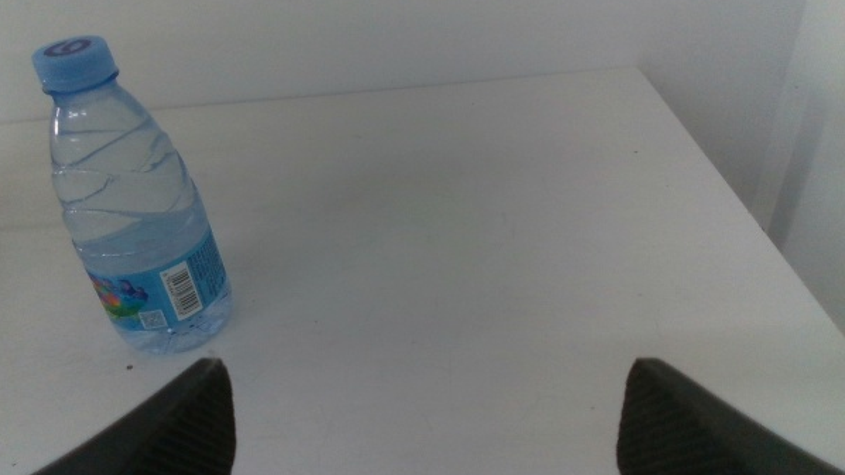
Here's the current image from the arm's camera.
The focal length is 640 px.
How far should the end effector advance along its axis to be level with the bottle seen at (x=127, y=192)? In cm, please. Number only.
18.6
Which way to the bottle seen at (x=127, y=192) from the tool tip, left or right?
left
